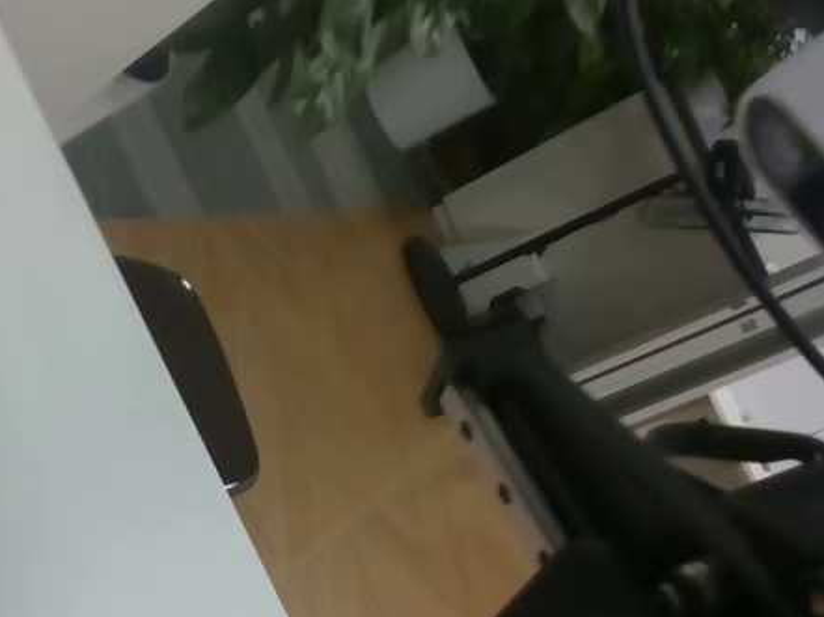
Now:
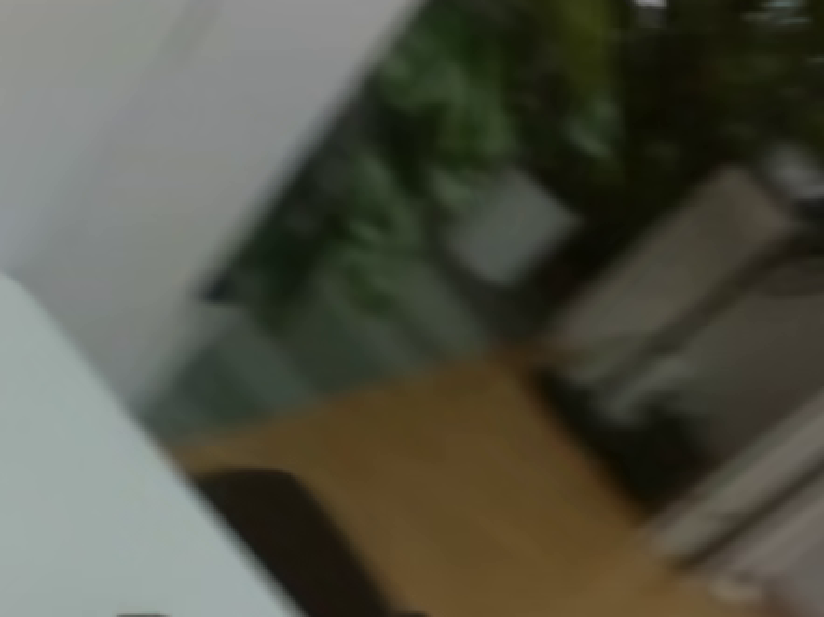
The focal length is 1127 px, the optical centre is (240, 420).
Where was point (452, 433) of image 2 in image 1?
[321, 281]
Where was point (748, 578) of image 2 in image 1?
hidden
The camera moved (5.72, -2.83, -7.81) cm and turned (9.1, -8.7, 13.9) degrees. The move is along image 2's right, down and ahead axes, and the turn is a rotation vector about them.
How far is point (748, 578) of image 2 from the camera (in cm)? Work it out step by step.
Match in image 1: hidden, so can't triangulate
Estimated depth ≈ 363.3 cm
